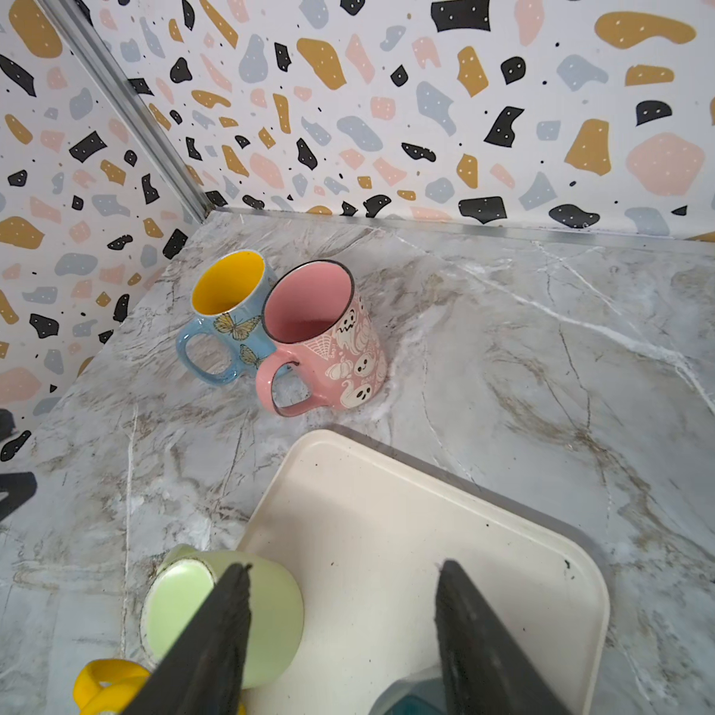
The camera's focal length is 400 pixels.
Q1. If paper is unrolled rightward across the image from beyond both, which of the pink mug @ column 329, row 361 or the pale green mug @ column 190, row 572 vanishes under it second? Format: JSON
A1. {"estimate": "the pink mug"}

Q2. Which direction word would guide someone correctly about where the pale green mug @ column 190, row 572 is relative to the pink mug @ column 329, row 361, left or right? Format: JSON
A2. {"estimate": "left"}

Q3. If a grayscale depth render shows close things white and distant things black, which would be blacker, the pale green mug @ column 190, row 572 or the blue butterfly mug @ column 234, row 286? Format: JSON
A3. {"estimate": "the blue butterfly mug"}

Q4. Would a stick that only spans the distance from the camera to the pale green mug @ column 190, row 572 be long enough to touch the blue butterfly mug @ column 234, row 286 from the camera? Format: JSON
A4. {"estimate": "no"}

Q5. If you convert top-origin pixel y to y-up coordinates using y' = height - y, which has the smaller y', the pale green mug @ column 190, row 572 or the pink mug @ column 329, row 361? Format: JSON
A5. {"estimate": "the pale green mug"}

